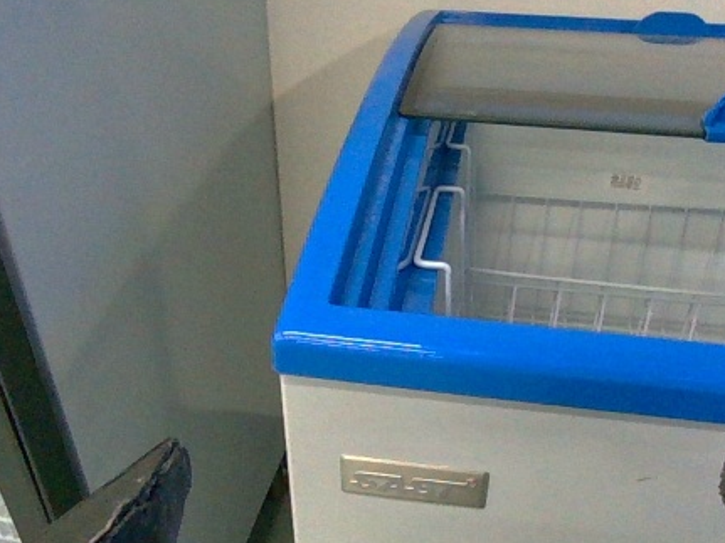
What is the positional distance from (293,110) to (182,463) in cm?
82.1

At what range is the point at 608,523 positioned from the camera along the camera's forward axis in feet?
1.08

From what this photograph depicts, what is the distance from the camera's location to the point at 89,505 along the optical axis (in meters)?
0.08

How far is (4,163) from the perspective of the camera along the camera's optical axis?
41.2 cm

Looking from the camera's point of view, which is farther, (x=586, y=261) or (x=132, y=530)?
(x=586, y=261)

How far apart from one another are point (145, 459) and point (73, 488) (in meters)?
0.47

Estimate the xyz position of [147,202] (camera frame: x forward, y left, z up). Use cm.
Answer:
(57.9, 18.0, 5.7)

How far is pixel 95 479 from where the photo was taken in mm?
524

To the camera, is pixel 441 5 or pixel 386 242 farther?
pixel 441 5

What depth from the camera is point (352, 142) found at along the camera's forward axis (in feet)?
1.46

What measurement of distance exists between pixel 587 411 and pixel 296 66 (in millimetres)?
663

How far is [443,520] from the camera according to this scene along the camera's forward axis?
0.35 m

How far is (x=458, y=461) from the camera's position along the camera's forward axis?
32.8 cm

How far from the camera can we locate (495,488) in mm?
332

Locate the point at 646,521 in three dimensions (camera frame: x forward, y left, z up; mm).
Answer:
(326, -145, -128)

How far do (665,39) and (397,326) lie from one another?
1.507 feet

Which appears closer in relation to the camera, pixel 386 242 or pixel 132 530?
pixel 132 530
